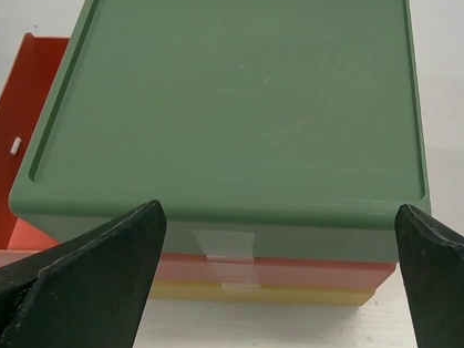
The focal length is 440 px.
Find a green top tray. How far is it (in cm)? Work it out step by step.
Location: (228, 88)
Opposite edges: (54, 82), (416, 96)
Size in the image = sqrt((416 - 54)^2 + (96 - 82)^2) = 362 px
True size ≈ 19.5 cm
Depth = focal length * true size / size in the image = 440 * 19.5 / 362 = 23.7 cm
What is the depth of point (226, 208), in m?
0.201
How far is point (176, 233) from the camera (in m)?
0.220
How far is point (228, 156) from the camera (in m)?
0.216
